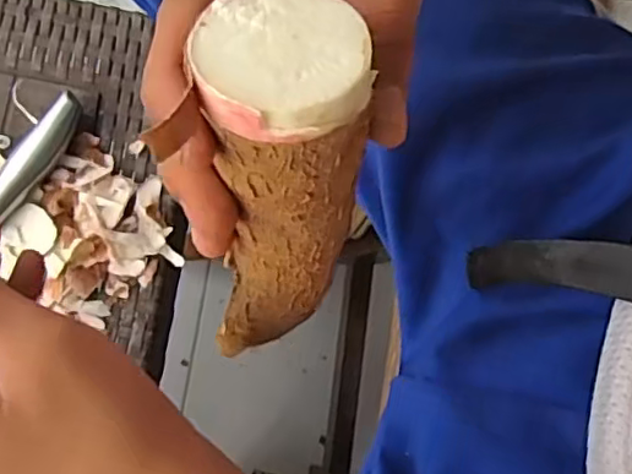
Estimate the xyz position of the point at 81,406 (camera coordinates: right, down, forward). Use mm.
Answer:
(-67, 49, 198)

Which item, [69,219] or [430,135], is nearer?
[430,135]

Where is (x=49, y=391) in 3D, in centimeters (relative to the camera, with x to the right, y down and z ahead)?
(-7.6, 4.4, 19.7)

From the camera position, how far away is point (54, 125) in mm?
443

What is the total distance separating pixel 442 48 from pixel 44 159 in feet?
0.851

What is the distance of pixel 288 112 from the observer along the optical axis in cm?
15.3

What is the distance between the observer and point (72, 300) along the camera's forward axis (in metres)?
0.439

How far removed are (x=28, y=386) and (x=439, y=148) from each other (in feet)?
0.736

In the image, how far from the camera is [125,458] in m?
0.201

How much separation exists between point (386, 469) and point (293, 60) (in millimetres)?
246

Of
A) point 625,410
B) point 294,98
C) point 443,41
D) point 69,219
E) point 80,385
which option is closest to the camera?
point 294,98

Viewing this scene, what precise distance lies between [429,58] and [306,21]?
0.584 feet

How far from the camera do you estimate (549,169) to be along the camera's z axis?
1.130 ft

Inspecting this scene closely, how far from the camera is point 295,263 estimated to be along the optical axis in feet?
0.704

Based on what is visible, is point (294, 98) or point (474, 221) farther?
point (474, 221)

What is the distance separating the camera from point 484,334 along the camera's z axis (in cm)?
34.5

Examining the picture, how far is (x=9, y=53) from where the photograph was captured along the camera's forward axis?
47.0 centimetres

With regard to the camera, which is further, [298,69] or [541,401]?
[541,401]

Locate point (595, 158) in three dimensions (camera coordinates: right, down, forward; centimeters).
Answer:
(12.5, -3.6, 33.9)

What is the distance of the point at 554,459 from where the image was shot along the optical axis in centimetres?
32.4

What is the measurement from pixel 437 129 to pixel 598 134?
70mm

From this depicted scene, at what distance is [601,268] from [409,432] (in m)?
0.116

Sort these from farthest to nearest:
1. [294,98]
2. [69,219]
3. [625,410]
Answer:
[69,219] → [625,410] → [294,98]
